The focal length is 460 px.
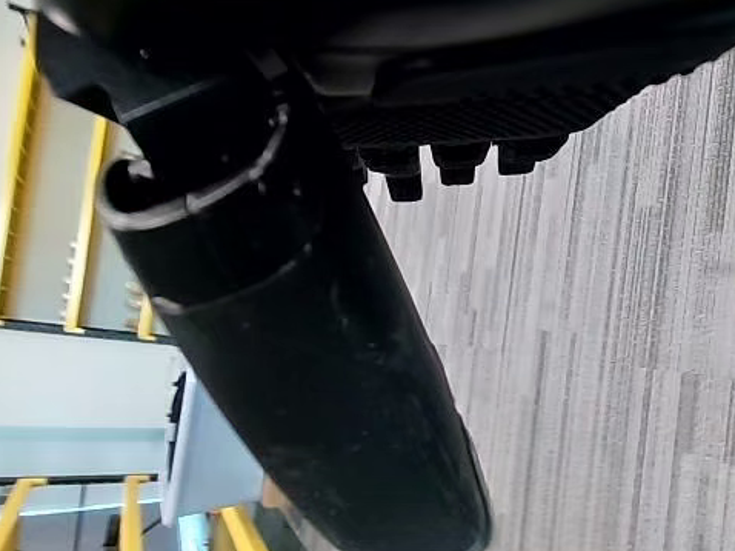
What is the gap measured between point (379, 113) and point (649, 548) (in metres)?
0.749

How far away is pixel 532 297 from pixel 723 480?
0.427 m

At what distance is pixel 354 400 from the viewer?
6.7cm

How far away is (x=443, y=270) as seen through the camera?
1.188 meters

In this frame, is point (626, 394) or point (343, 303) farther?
point (626, 394)

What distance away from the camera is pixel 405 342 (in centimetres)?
6.9

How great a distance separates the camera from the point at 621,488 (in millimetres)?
635

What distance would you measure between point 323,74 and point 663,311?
0.709 metres

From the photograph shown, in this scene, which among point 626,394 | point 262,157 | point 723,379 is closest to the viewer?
point 262,157

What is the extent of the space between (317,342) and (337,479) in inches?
0.99

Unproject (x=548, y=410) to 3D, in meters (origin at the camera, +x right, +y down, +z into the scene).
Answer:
(0.323, 0.240, 0.788)

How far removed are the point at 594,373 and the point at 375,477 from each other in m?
0.749

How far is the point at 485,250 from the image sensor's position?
1036 millimetres

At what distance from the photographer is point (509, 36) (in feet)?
0.193

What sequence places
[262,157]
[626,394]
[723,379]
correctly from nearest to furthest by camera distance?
[262,157] → [723,379] → [626,394]

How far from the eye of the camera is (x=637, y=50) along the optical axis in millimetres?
59

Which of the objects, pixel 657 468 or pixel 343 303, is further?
pixel 657 468

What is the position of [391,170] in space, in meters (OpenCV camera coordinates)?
(0.007, -0.028, 0.127)

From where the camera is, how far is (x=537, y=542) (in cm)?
75.7

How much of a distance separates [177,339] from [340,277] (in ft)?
0.080

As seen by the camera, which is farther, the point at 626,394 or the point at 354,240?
the point at 626,394

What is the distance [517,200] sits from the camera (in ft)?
3.158

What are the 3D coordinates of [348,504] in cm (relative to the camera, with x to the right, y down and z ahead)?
(-0.3, 3.8, 7.5)
